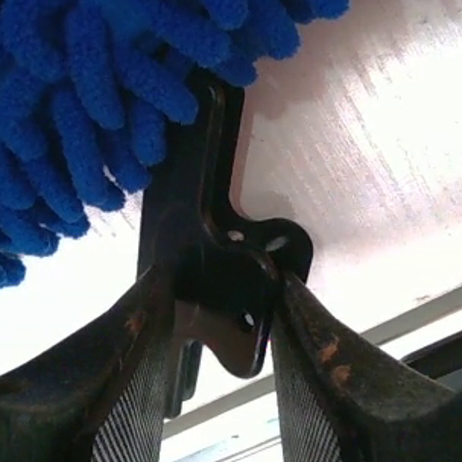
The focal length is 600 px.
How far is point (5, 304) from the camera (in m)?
0.174
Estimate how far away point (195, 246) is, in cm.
13.7
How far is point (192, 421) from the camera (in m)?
0.191
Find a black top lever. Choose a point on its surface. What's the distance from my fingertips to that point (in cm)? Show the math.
Where the fingertips would meet: pixel (223, 281), depth ≈ 14.9 cm
Black top lever: pixel (228, 259), depth ≈ 13.4 cm
Ahead = object depth - fingertip depth = 13.4 - 14.9 = -1.5 cm
Right of the fingertips ≈ 0.1 cm
Down from the fingertips ≈ -0.7 cm
Straight-line distance = √(ahead² + right² + down²) = √((-1.5)² + 0.1² + (-0.7)²) = 1.7 cm
